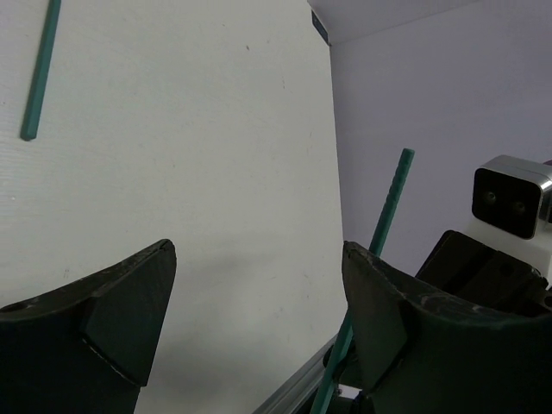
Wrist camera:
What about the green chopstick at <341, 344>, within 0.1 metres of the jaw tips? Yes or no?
yes
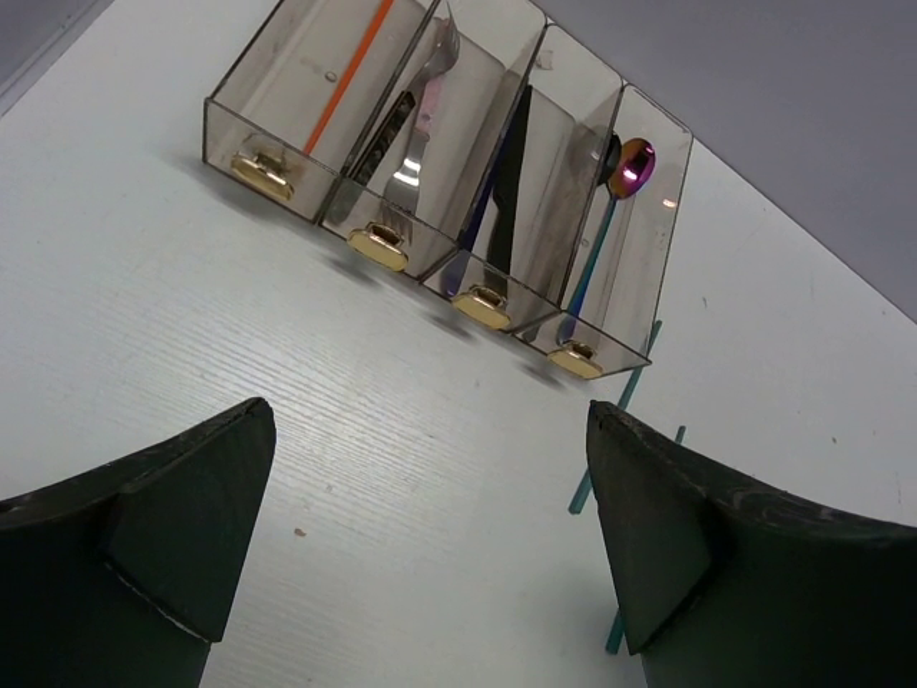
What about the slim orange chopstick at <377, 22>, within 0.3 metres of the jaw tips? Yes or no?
no
